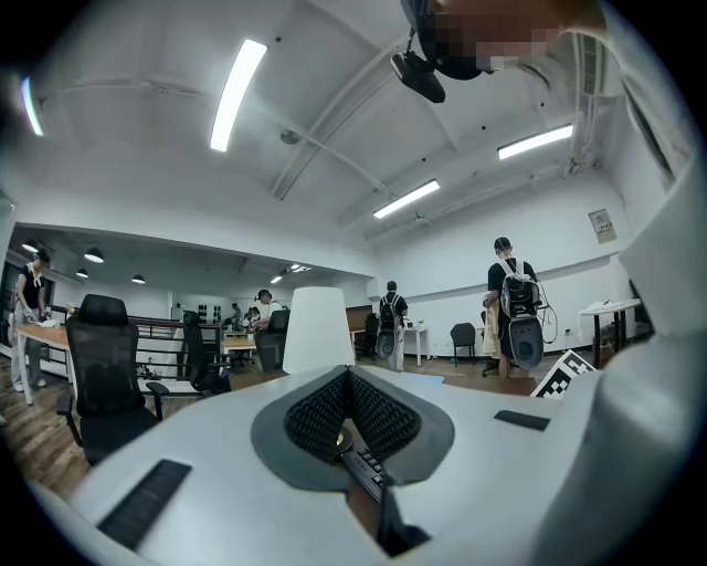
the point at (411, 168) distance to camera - 263 cm.
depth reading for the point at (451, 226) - 344 cm.
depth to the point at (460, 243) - 328 cm.
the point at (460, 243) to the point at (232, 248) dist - 449 cm.
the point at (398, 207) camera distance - 271 cm.
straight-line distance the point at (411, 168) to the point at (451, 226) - 167 cm.
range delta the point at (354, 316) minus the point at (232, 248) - 342 cm.
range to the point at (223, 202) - 231 cm.
